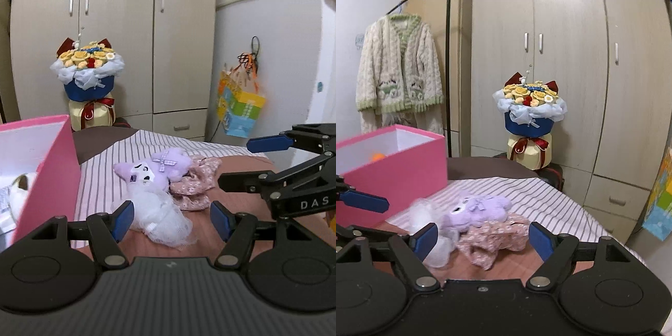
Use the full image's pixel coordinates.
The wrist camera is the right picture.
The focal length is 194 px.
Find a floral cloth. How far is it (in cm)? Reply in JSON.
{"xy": [498, 235], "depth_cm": 21.1}
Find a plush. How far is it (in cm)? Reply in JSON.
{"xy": [480, 209], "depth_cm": 25.9}
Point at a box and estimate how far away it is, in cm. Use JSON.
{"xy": [397, 176], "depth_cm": 29.7}
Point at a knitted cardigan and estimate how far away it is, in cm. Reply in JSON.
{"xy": [397, 80], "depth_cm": 91.1}
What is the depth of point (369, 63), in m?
0.76
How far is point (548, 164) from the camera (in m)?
0.83
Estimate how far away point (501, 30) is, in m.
0.74
